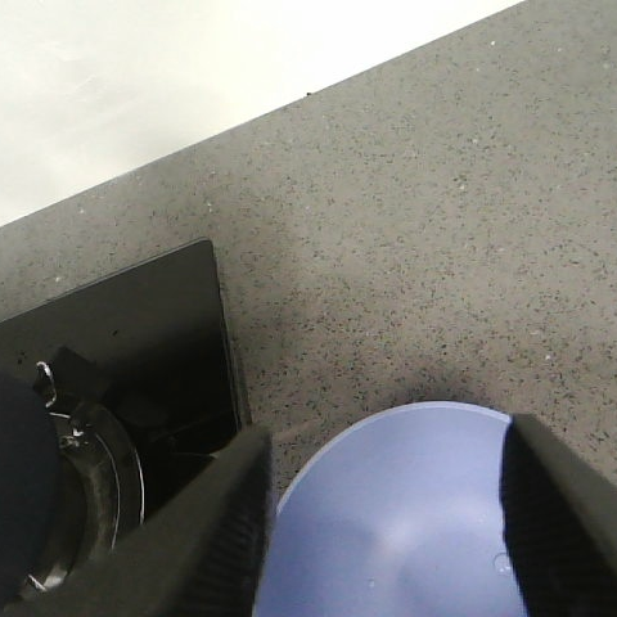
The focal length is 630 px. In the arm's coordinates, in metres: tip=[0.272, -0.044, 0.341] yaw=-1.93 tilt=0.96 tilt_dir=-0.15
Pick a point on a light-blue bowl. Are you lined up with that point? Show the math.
Light-blue bowl: at (388, 530)
Where the gripper would land if lowered straight down: (531, 603)
Offset right in the picture ≈ -0.066 m
Offset up in the picture ≈ 0.035 m
Picture right, in the arm's axes = (cos(yaw), sin(yaw)) = (cos(-1.93), sin(-1.93)) = (-0.352, -0.936)
Picture up, in the arm's axes = (-sin(yaw), cos(yaw)) = (0.936, -0.352)
Move = offset right * picture right + offset up * picture up = -0.066 * (-0.352, -0.936) + 0.035 * (0.936, -0.352) = (0.056, 0.049) m
New position = tip + move = (0.272, -0.044) + (0.056, 0.049) = (0.328, 0.005) m
Distance to move = sqrt(0.056^2 + 0.049^2) = 0.074 m
Lined up (within 0.02 m)? 0.074 >= 0.02, so no
